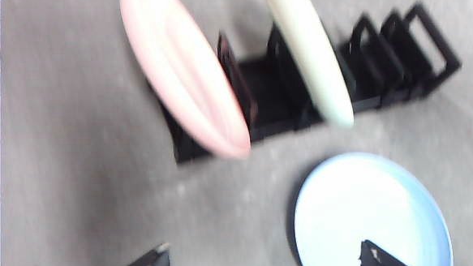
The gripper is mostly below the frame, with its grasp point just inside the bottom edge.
Straight-line distance, gripper fingertips to the pink plate near (182, 85)?
A) 10.0 cm B) 42.4 cm C) 20.6 cm
C
Is the black rack near (386, 69) left or right of the gripper, and by how much?
A) left: 16.5 cm B) right: 16.5 cm
B
how far the blue plate near (358, 197) from gripper fingers
A) 19.0 cm B) 36.4 cm
B
In gripper-forward terms, how far away is the black rack near (386, 69) from the tips?
A) 41.7 cm B) 64.9 cm
A
